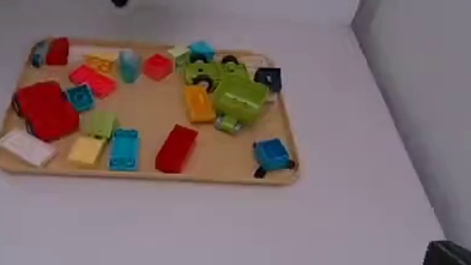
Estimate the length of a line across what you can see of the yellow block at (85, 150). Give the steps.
Actual size ≈ 3.8 cm
Endpoints: (79, 166), (91, 138)
Size in the image = √((91 - 79)² + (166 - 138)²) = 30 px
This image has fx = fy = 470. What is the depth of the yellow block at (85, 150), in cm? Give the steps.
Distance from the camera = focal length × actual size / size in the image = 470 × 3.8 / 30 = 59.5 cm
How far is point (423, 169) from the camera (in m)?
0.654
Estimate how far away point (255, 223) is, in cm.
54.0
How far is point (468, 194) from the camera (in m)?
0.563
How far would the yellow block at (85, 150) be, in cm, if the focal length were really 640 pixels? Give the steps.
Distance from the camera = focal length × actual size / size in the image = 640 × 3.8 / 30 = 81.1 cm
